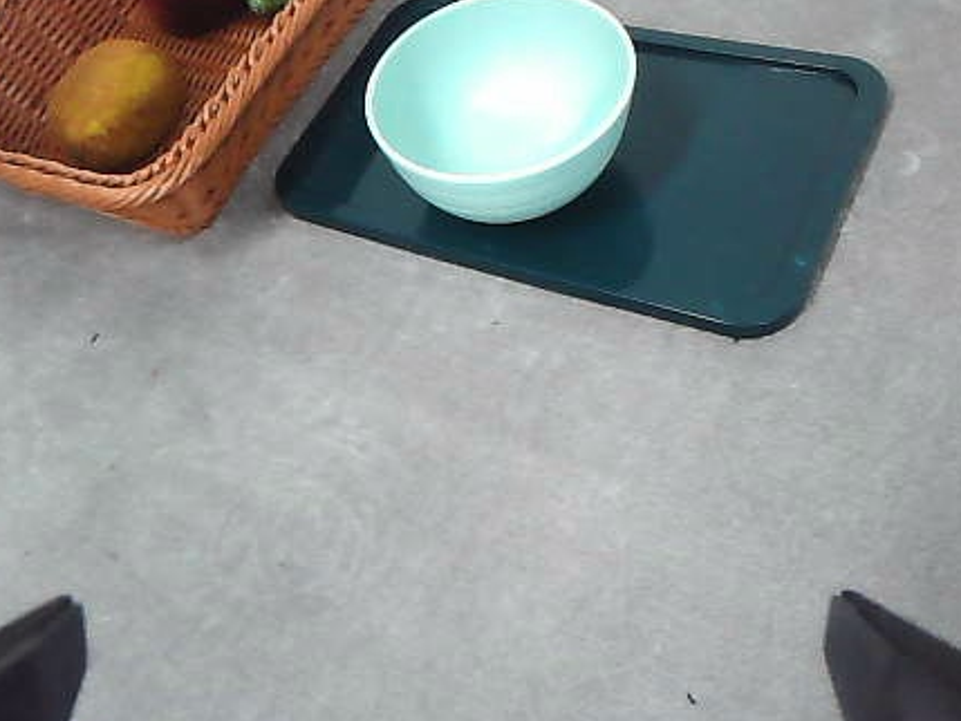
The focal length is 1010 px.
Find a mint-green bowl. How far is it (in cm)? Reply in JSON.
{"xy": [500, 99], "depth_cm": 49.5}
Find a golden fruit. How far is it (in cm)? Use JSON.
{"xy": [115, 104], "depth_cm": 49.4}
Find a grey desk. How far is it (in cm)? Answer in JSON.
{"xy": [460, 547], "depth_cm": 39.2}
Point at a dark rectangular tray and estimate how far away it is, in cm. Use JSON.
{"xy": [738, 186], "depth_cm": 45.6}
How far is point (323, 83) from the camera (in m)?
0.557
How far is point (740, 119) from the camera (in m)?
0.478
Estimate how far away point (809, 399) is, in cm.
39.7
